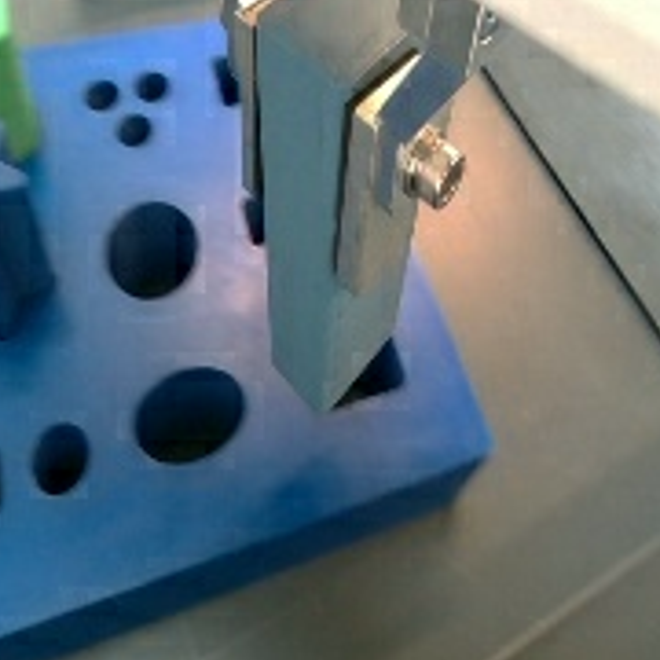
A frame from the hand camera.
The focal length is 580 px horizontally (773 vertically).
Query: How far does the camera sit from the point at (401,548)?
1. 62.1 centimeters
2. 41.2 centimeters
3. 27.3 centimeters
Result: 3
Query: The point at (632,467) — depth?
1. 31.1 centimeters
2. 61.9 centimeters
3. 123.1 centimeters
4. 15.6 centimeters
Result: 1
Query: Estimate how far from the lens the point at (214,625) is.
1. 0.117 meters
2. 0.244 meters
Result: 2
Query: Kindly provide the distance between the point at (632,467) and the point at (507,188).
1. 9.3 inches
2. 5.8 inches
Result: 2
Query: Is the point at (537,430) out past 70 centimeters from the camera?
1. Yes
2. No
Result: 2
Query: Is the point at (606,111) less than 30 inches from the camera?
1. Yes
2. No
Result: 1
